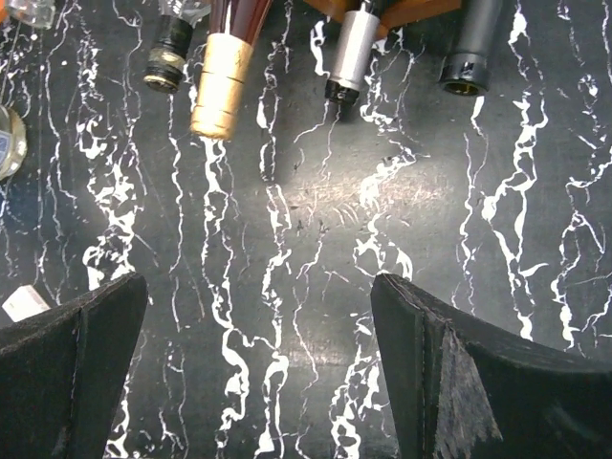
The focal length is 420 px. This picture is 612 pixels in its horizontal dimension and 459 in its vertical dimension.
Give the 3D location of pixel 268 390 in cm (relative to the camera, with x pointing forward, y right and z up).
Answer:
(39.2, -3.7, -15.4)

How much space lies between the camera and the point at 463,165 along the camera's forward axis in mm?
380

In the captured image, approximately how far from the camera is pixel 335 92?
33.9 centimetres

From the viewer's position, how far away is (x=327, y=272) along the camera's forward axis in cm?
39.0

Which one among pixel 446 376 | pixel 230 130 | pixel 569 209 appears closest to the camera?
pixel 446 376

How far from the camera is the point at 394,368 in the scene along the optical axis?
124 millimetres

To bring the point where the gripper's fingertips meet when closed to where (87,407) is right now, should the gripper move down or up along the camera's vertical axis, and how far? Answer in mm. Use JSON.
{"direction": "down", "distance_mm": 25}

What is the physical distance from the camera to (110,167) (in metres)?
0.416

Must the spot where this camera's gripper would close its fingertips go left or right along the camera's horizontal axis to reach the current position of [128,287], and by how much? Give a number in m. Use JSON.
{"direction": "left", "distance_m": 0.039}

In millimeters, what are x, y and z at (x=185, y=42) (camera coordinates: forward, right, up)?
(330, -97, 151)

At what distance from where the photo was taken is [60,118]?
42.5 centimetres

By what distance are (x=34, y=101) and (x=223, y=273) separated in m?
0.280

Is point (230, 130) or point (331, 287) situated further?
point (331, 287)

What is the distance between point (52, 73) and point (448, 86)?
0.406m

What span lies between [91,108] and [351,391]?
38.6cm

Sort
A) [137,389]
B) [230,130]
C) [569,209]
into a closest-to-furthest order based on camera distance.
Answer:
[230,130]
[569,209]
[137,389]

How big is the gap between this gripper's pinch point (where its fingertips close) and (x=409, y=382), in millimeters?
62

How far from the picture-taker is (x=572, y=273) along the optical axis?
1.205 feet

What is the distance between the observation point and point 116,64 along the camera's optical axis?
0.420 meters

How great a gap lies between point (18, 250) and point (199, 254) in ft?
0.674

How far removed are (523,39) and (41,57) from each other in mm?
481

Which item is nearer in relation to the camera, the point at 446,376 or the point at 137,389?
the point at 446,376

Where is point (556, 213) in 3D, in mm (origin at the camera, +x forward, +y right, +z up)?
(370, 216, 13)

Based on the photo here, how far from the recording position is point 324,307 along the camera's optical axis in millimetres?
389

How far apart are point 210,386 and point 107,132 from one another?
27.9cm

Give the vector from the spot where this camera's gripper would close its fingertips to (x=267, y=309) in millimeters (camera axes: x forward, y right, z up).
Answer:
(246, -21, -57)

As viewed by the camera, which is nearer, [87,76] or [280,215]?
[280,215]
